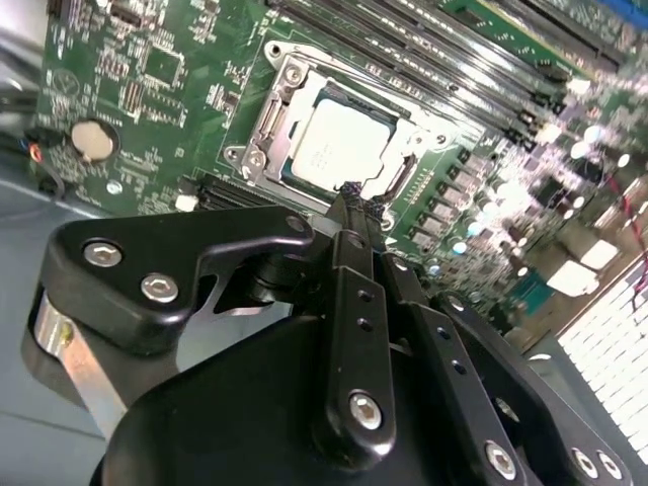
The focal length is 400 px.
I want to know how far the spot at column 205, row 176 is from the camera.
Answer: roughly 21.4 cm
How far is the spot at column 404, row 250 to the spot at column 218, row 131?
Answer: roughly 12.7 cm
Depth check: is the spot at column 218, row 131 in front of the spot at column 289, row 383 from the camera's point of view? (Y/N)
Answer: N
Is it the case that the spot at column 404, row 250 lies farther from the camera than the spot at column 133, row 23? (Y/N)
Answer: Y
What's the z-distance of the spot at column 594, row 466 from the camera?
Answer: roughly 7.7 cm
Under 30 cm from the camera, the spot at column 54, row 84? (Y/N)
Answer: Y
